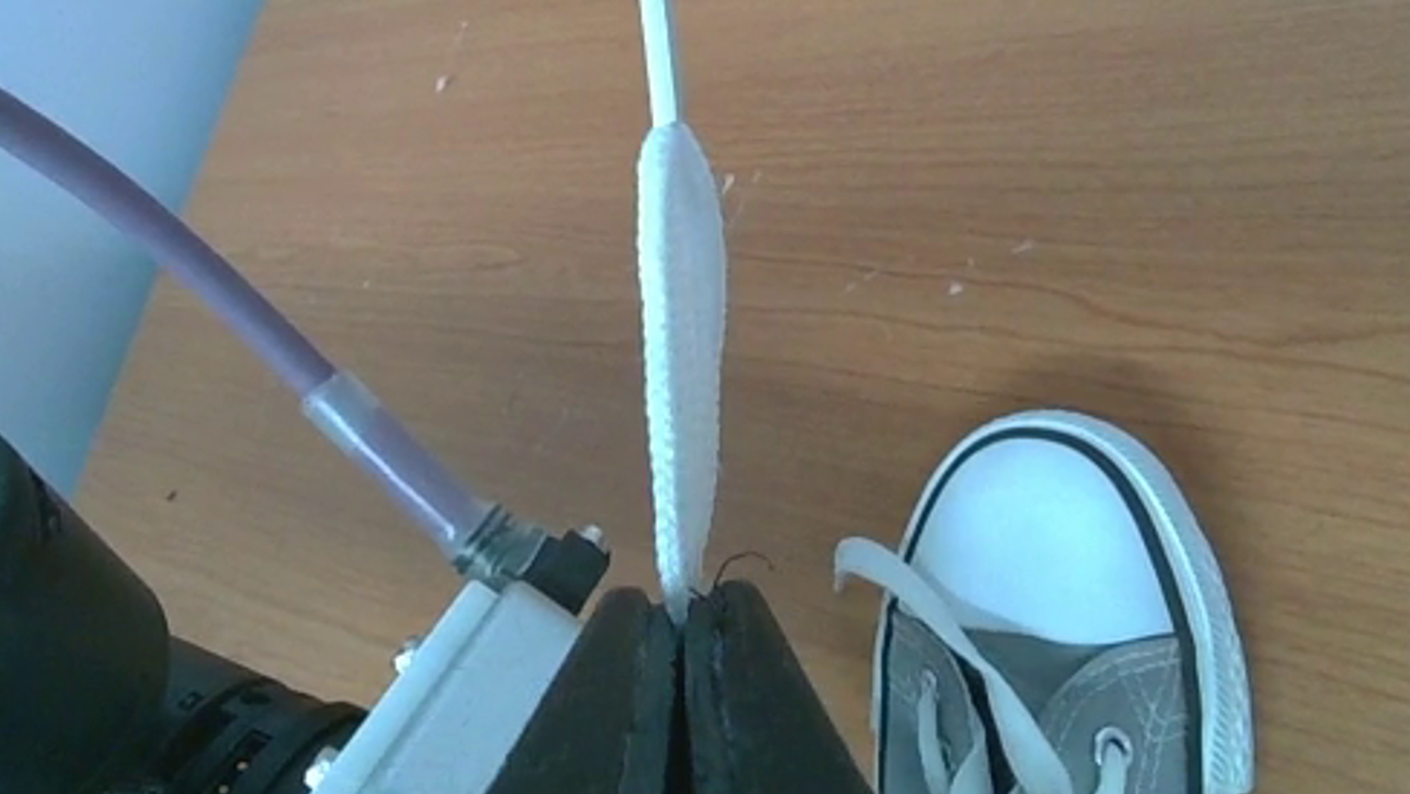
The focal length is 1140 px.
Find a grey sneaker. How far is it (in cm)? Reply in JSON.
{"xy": [1058, 711], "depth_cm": 24.5}
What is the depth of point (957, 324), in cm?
35.0
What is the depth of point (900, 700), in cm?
28.8
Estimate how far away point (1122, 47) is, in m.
0.349
